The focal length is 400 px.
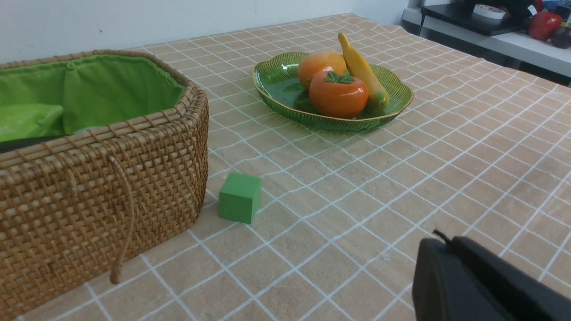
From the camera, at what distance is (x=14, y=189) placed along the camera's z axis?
0.253 metres

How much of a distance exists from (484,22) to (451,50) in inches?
12.54

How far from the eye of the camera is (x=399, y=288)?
0.380 meters

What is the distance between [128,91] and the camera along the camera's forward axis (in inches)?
16.79

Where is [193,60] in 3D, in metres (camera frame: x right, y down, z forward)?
(-0.186, -0.205, 0.787)

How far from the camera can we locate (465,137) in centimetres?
66.0

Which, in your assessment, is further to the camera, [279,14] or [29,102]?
[279,14]

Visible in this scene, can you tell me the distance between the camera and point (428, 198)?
1.667ft

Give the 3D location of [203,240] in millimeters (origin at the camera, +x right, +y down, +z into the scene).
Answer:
(-85, 74, 400)

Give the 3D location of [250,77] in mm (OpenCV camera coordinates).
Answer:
(-72, -166, 755)

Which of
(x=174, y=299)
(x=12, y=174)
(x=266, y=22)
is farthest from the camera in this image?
(x=266, y=22)

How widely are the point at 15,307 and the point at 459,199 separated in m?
0.473

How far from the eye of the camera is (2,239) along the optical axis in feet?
0.856

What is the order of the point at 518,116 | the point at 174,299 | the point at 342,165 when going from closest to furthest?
the point at 174,299 → the point at 342,165 → the point at 518,116

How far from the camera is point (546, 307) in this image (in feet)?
0.257

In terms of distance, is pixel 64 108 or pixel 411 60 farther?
pixel 411 60

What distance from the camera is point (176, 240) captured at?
1.291 ft

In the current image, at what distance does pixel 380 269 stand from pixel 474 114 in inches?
18.28

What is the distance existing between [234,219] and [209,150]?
0.145m

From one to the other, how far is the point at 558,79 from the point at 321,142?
91.3 cm

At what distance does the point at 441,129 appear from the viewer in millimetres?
676

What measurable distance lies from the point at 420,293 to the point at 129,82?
39.1cm

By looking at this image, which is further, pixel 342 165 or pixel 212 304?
pixel 342 165
